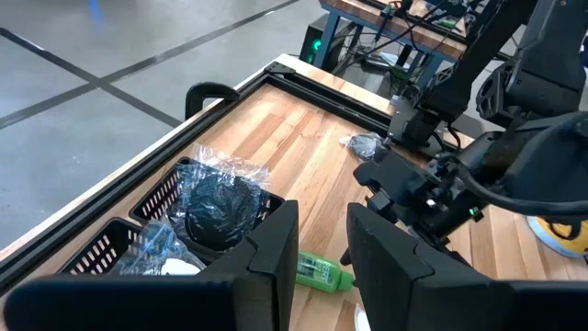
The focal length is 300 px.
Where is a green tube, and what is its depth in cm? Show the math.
Position in the image: (322, 275)
Endpoints: (319, 288), (328, 260)
Span in the image = sqrt((328 - 319)**2 + (288 - 260)**2) = 29 px
True span ~ 3.6 cm
Depth = focal length * true span / span in the image = 300 * 3.6 / 29 = 37.2 cm
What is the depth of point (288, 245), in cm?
7.6
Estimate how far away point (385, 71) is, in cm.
300.8
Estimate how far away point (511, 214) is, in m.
0.593
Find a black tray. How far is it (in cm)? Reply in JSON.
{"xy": [148, 211], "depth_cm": 35.9}
